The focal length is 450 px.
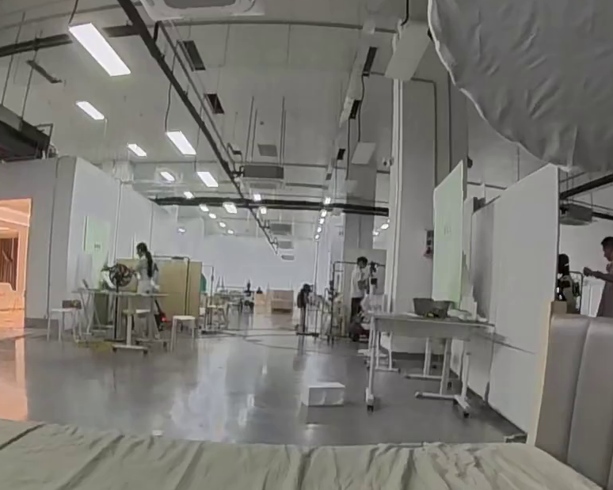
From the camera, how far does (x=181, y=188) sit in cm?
821.9

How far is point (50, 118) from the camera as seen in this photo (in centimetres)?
705.8

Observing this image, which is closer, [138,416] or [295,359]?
[138,416]

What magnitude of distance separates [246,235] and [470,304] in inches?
196.96

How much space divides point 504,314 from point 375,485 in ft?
9.286

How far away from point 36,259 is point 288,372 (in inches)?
191.91

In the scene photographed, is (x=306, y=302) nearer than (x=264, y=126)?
Yes

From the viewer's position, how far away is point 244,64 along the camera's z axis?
24.062ft

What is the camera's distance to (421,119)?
6.390 meters

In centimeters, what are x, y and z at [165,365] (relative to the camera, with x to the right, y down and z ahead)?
(-154.1, 128.0, 461.2)

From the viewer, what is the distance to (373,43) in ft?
21.393

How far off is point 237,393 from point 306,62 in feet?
18.414

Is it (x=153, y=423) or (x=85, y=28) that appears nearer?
(x=153, y=423)

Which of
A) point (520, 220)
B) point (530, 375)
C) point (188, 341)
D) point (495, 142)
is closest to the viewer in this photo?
point (530, 375)

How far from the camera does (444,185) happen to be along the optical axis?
14.857 feet

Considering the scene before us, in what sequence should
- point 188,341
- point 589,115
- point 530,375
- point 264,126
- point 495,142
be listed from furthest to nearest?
point 264,126 > point 495,142 > point 188,341 > point 530,375 > point 589,115

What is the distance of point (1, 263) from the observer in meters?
6.687

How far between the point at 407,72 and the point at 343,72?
255.3 cm

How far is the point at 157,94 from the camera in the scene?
722.6cm

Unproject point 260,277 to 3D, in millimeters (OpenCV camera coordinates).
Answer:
(-765, 529, 7418)

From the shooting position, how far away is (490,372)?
333.1cm

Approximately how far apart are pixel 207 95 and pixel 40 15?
347.2 cm

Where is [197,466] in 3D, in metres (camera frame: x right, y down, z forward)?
(-0.217, 0.434, 0.795)
